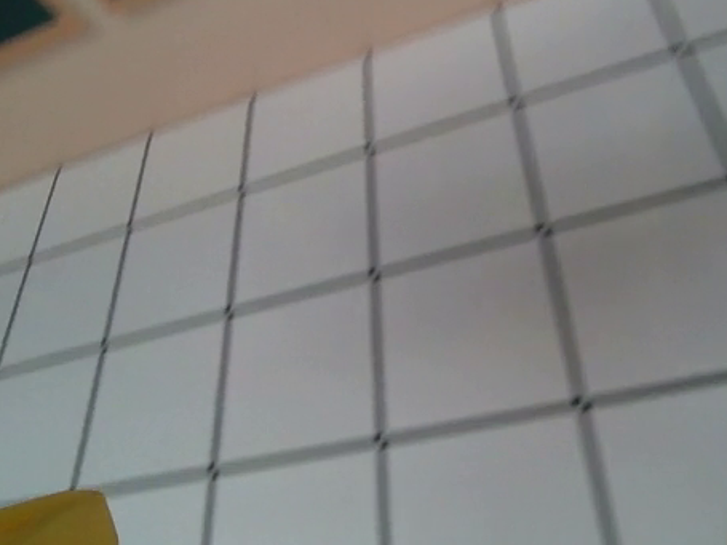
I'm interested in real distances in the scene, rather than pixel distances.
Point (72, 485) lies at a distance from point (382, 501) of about 20cm.
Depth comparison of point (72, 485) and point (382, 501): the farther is point (72, 485).
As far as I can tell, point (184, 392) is 39cm from the camera.
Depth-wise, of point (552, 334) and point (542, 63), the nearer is point (552, 334).
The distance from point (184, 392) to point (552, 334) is 22cm.
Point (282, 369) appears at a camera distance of 36cm.
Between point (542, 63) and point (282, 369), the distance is 25cm.
